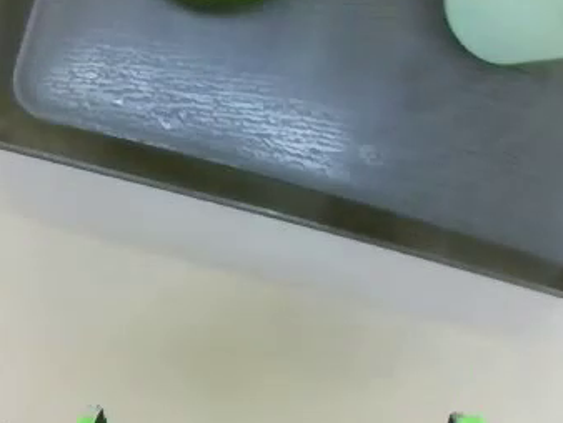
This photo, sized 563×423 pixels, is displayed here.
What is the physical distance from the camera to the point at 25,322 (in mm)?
306

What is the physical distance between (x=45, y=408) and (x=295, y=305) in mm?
154

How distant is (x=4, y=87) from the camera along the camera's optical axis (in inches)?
11.09

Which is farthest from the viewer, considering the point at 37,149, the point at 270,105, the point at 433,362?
the point at 433,362

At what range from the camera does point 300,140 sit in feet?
1.013

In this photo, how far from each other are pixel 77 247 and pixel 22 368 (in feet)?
0.254

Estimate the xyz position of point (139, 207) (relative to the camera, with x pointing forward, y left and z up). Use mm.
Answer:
(309, 74, 3)

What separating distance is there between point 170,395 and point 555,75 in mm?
290

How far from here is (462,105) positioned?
0.322m

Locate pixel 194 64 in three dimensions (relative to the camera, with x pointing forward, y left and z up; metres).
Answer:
(0.298, 0.044, 0.075)

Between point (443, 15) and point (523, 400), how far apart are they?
9.48 inches

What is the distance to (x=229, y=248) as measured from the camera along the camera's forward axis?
1.042 feet

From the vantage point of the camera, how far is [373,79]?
0.313 metres

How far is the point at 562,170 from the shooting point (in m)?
0.336

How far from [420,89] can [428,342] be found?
14.4cm

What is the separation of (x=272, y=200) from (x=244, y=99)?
0.054 m

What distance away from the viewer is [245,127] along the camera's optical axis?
0.997ft

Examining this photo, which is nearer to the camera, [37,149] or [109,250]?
[37,149]

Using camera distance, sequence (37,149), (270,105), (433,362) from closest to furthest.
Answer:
(37,149), (270,105), (433,362)

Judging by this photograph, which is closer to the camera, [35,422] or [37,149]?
[37,149]

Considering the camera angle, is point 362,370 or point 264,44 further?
point 362,370

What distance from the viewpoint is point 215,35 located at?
299 mm

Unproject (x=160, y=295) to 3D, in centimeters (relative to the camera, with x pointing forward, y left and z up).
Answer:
(31.5, 6.4, -4.4)
